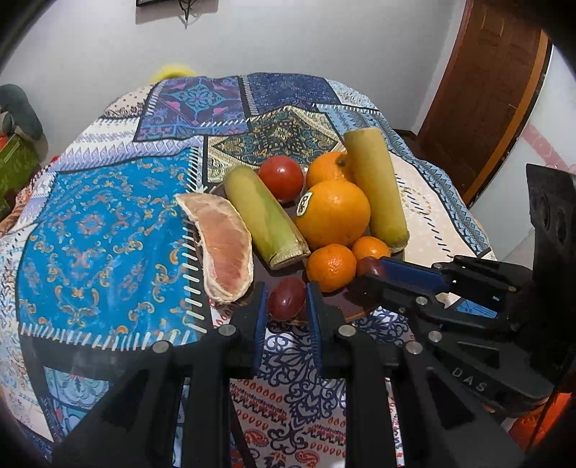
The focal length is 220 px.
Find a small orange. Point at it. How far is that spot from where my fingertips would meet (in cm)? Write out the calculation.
Where the fingertips would meet: at (288, 290), depth: about 13.1 cm
Small orange: at (331, 265), depth: about 14.8 cm
Forward = object depth - fingertip depth = 14.8 - 13.1 = 1.7 cm
Right of the fingertips: about 2.9 cm
Down from the fingertips: about -1.2 cm
Straight-line distance = sqrt(forward^2 + right^2 + down^2) = sqrt(1.7^2 + 2.9^2 + (-1.2)^2) = 3.6 cm
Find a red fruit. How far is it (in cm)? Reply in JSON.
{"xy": [287, 299], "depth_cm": 11.8}
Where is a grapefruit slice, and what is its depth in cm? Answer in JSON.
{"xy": [225, 236], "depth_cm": 15.0}
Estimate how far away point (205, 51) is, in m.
0.780
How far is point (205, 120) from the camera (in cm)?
33.7
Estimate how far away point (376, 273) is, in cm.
13.9
